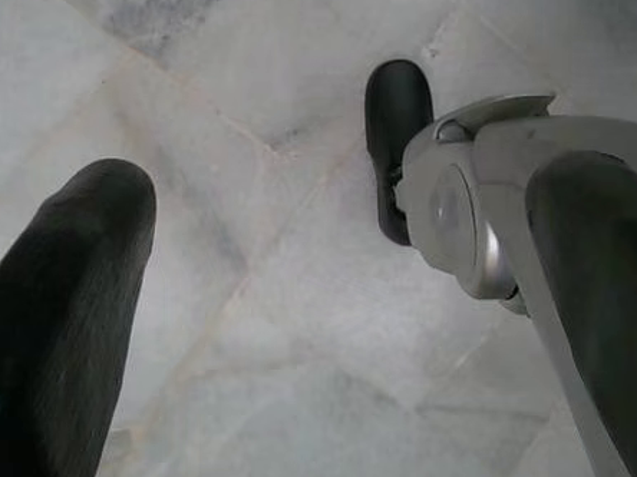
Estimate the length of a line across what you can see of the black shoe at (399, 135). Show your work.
Real span ≈ 18.3 cm
Edge pixels: (399, 60), (399, 242)
Span in the image = 242 - 60 = 182 px
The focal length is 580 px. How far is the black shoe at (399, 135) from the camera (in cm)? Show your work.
Depth = focal length * real span / span in the image = 580 * 18.3 / 182 = 58.3 cm
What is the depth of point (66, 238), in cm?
7.1
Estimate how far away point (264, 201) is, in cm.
62.0
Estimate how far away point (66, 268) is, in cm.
6.7
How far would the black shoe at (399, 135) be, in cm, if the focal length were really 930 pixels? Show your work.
Depth = focal length * real span / span in the image = 930 * 18.3 / 182 = 93.5 cm
